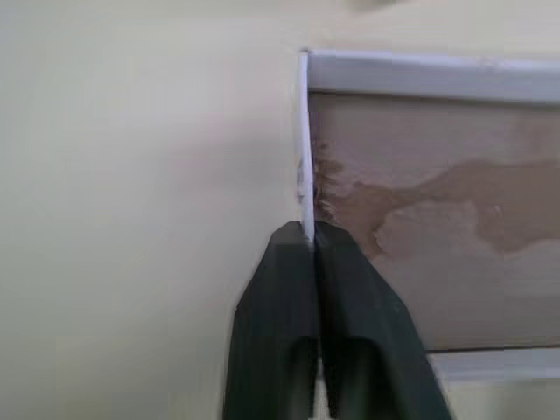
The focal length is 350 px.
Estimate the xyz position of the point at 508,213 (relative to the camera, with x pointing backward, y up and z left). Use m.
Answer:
(-0.114, -0.001, -0.078)

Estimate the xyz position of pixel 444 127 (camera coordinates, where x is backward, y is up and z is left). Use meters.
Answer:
(-0.117, 0.028, -0.058)

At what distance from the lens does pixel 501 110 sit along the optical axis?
121 mm

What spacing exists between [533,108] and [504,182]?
31 mm

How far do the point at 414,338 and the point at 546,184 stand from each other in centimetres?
9.5

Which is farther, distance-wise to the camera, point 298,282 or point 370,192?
point 370,192

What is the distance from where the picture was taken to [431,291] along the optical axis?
0.353 ft

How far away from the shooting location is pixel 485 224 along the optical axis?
0.112m

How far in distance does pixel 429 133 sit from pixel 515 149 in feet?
0.106

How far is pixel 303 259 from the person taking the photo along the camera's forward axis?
7.1 centimetres

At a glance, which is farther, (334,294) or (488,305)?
(488,305)

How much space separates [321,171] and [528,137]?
0.076 metres

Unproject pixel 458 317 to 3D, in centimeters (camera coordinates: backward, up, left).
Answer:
(-10.8, -3.4, -5.8)

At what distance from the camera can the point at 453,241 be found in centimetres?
11.0

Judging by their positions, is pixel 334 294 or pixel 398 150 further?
pixel 398 150

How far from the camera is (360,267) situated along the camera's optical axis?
0.225 ft

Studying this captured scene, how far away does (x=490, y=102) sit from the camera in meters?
0.121

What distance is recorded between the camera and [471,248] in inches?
4.34

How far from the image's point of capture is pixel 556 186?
0.117m

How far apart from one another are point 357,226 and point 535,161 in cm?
6.9
